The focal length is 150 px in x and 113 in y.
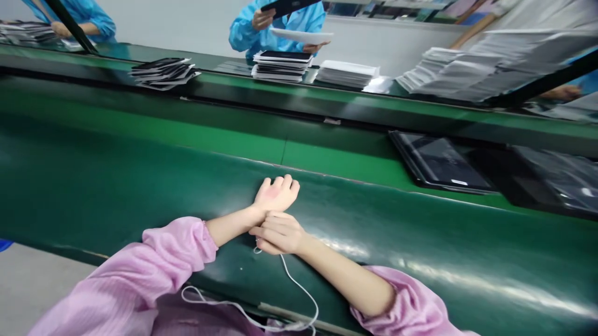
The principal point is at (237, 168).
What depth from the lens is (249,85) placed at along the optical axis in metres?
0.740

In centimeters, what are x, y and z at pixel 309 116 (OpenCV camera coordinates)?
(26.7, -25.8, 55.1)

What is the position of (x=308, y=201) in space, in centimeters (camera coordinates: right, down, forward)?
(16.1, 10.1, 33.8)

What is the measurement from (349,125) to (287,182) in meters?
0.446

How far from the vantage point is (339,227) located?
30.7 centimetres

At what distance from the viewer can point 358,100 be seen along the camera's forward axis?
0.706 m

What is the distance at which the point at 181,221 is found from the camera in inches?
10.11

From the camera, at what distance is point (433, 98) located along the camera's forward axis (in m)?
0.671

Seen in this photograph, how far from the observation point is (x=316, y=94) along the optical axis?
716 mm

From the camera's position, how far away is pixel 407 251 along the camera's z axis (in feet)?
0.920

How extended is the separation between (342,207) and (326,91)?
2.423 ft

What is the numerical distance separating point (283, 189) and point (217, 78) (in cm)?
82.4

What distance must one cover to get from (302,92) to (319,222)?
0.782 m

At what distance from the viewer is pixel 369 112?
2.348ft

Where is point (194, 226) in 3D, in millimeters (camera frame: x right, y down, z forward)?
(-69, 124, 234)

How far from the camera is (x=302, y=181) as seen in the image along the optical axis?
0.358 m

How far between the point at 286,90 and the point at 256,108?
309mm
